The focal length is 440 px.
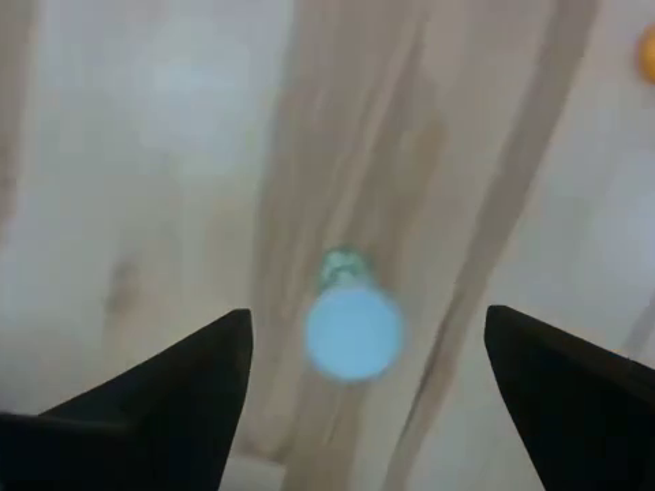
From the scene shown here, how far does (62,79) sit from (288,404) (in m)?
0.15

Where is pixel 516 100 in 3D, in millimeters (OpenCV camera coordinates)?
(70, -54, 163)

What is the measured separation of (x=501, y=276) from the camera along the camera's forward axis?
0.581 feet

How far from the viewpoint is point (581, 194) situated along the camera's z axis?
171 mm

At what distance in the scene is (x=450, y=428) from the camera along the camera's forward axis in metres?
0.19

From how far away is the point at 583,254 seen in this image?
176 millimetres

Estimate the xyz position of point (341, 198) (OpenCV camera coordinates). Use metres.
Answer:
(0.006, -0.018, 0.171)

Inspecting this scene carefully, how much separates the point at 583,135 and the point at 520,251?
4.9 cm

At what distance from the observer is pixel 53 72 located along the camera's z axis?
0.525 feet

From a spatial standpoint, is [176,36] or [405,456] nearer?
[176,36]

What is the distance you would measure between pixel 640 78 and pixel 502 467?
169 mm

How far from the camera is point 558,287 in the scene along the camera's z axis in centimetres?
17.9

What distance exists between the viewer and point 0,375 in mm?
185

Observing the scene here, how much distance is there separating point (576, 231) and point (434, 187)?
0.06 metres

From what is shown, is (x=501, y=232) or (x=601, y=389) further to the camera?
(x=501, y=232)

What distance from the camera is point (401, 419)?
190 millimetres

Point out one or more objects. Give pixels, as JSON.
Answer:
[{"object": "white cap", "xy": [351, 329]}]
